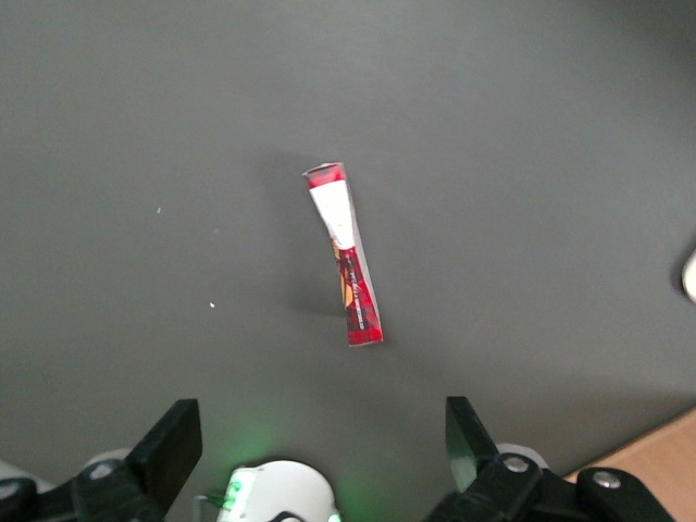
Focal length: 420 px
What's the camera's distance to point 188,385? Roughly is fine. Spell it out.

Sixty-four centimetres

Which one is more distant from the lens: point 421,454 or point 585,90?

Point 421,454

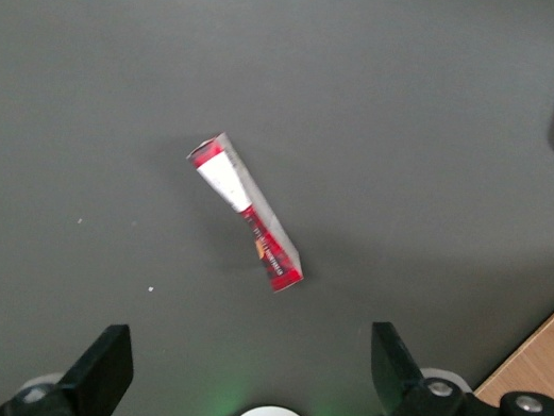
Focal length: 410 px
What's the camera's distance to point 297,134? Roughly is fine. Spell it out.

Fifty-nine centimetres

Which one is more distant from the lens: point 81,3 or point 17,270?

Point 17,270

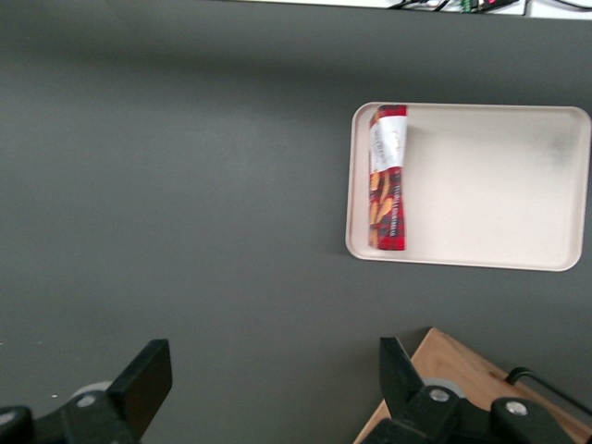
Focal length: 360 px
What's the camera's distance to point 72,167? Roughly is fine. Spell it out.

Sixty-eight centimetres

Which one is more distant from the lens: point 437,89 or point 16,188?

Point 16,188

